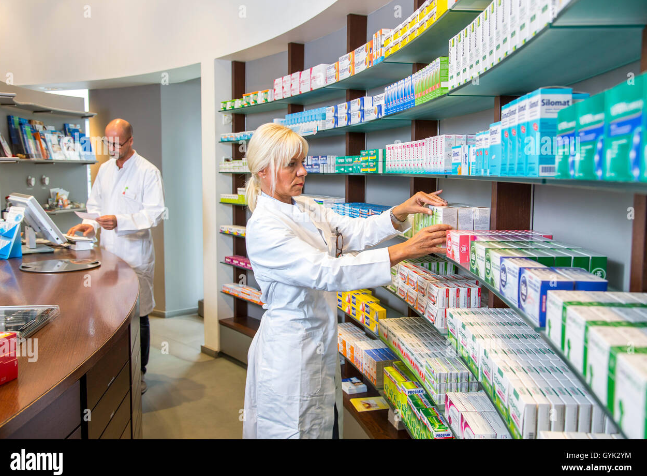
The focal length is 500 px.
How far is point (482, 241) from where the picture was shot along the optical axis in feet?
5.78

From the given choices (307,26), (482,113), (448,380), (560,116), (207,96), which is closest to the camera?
(560,116)

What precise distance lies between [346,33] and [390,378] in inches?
110

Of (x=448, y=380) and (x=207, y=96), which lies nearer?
(x=448, y=380)

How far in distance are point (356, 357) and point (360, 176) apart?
1341 mm

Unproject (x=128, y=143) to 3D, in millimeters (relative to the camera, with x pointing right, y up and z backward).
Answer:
(-1690, 819, -4316)

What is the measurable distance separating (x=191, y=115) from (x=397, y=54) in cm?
442

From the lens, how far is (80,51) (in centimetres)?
637

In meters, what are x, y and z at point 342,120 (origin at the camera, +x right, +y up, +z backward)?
(0.13, 0.82, -3.46)

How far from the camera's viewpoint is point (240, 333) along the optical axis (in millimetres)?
4976

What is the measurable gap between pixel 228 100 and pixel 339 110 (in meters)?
2.00

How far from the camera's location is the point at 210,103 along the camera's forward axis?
521cm

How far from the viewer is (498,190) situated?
2.02 meters

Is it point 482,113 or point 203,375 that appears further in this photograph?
point 203,375

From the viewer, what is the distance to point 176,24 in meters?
5.36

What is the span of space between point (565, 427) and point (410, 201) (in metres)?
1.35

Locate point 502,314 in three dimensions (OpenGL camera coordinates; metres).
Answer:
(0.71, -0.30, -1.97)

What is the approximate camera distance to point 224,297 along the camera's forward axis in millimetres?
5405

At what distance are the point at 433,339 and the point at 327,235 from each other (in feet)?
2.47

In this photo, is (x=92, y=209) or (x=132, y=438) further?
(x=92, y=209)

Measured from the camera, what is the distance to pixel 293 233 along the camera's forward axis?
6.87 feet

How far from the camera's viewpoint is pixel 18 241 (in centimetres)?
369

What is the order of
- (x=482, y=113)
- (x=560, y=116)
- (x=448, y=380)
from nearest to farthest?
(x=560, y=116), (x=448, y=380), (x=482, y=113)
